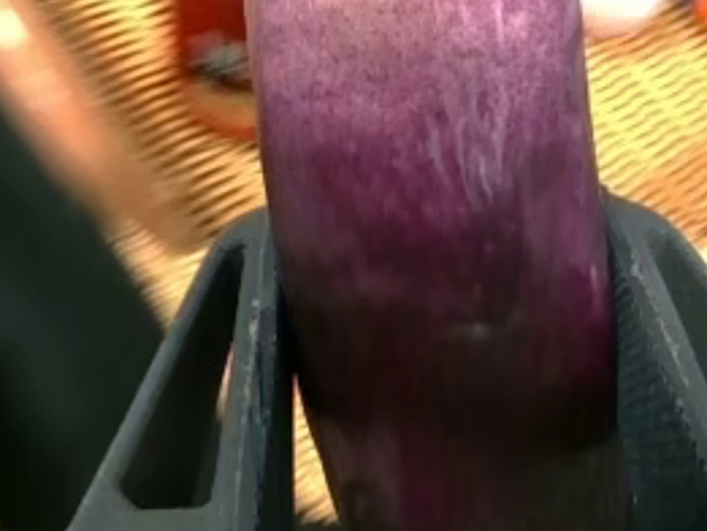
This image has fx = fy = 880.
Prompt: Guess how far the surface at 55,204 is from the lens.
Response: Approximately 30.8 cm

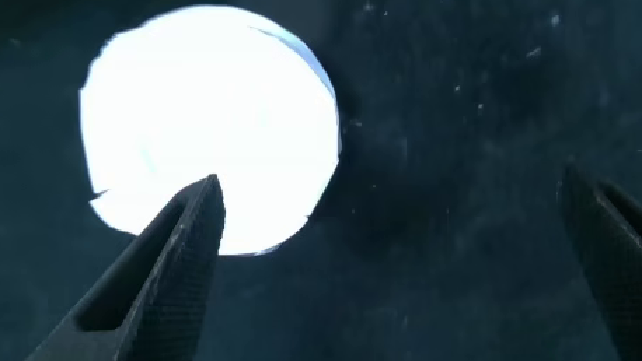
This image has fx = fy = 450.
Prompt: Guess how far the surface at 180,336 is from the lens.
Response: Approximately 9.4 cm

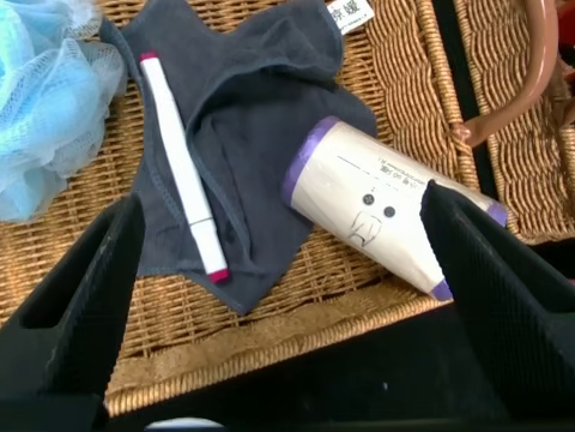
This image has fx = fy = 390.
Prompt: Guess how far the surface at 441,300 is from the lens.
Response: Approximately 23.4 cm

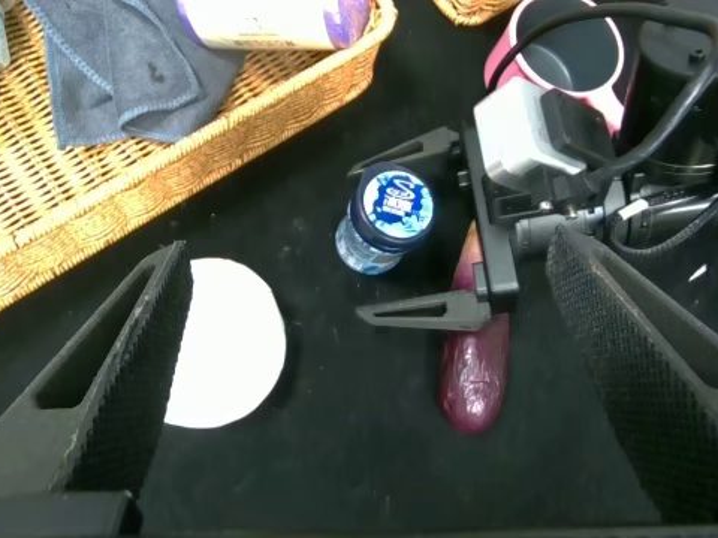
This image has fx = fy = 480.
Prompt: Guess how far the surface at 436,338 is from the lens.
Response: Approximately 33.6 cm

